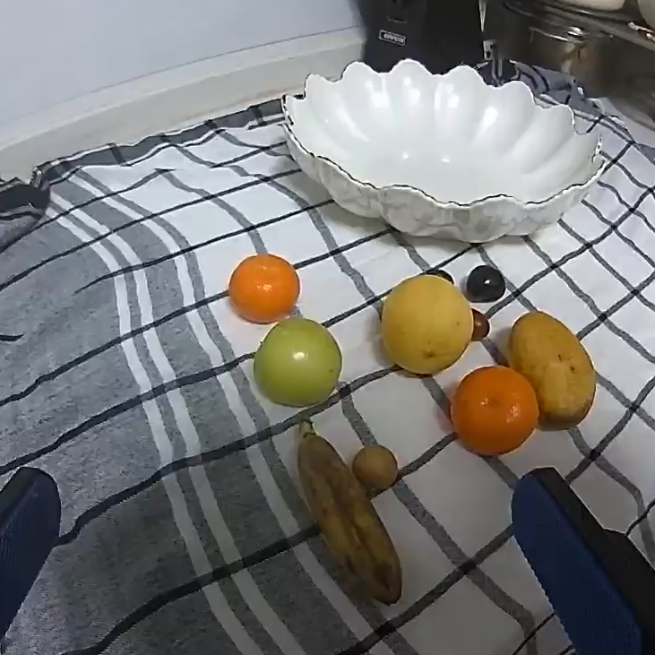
Is the brown banana near (339,504) more than 1 centimetre wide, edge to edge? -> yes
Tell me the distance from the camera to the brown banana near (339,504). Round it. Write numbers in words. -> twenty-four centimetres
From where this photo was taken, how far away is the knife block? Round it. Write numbers in words. -> sixty centimetres
